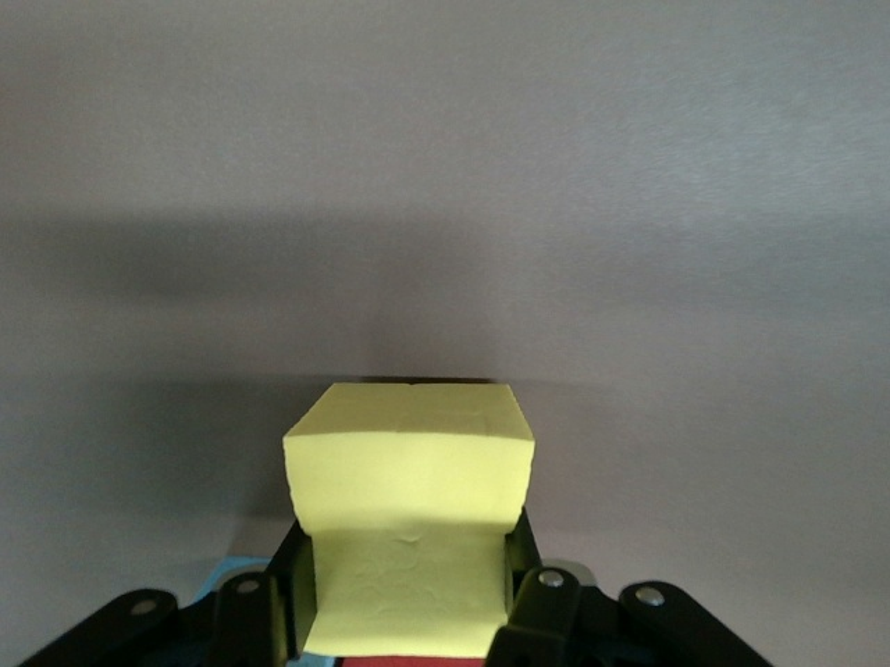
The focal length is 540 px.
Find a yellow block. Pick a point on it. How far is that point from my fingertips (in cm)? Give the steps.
Where the fingertips would meet: pixel (413, 531), depth ≈ 16.4 cm
Yellow block: pixel (409, 473), depth ≈ 13.2 cm
Ahead = object depth - fingertip depth = 13.2 - 16.4 = -3.2 cm
Right of the fingertips ≈ 0.1 cm
Down from the fingertips ≈ -2.6 cm
Straight-line distance = sqrt(ahead^2 + right^2 + down^2) = sqrt((-3.2)^2 + 0.1^2 + (-2.6)^2) = 4.1 cm
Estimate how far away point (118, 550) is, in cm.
22.7
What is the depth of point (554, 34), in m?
0.173
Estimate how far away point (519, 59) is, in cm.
17.6
